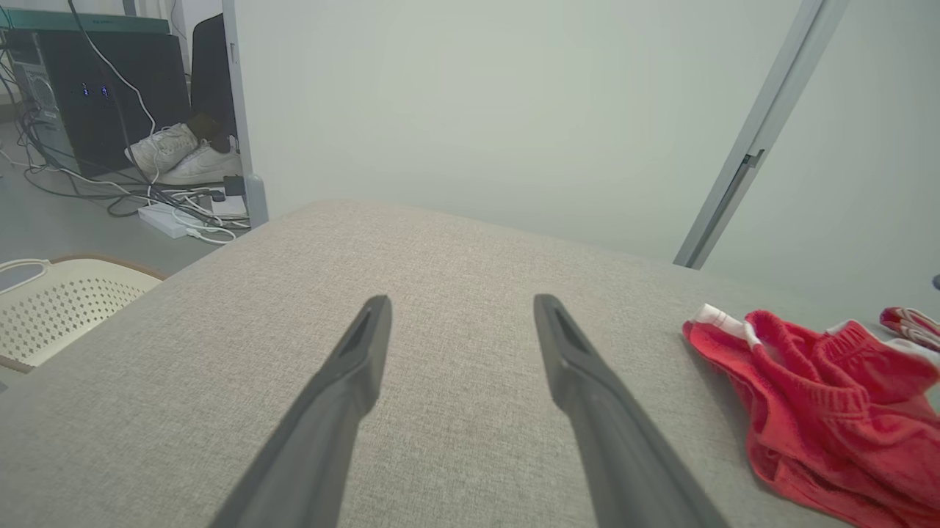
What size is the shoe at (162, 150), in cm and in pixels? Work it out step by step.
Physical size ≈ 21.9 cm
Edge pixels: (137, 164), (192, 135)
Size in pixels = √((192 − 137)² + (164 − 135)²) = 62 px
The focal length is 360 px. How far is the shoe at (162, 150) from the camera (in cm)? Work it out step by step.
Distance from the camera = focal length × physical size / size in pixels = 360 × 21.9 / 62 = 127.2 cm
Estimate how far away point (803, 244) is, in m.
0.715
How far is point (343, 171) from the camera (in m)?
0.812
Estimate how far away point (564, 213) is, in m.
0.761
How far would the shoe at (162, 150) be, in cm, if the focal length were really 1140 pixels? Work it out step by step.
Distance from the camera = focal length × physical size / size in pixels = 1140 × 21.9 / 62 = 402.7 cm
